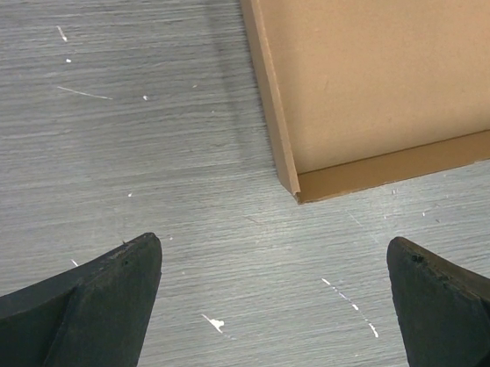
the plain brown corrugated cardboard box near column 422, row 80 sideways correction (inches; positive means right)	4.5
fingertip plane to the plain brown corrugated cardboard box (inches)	7.0
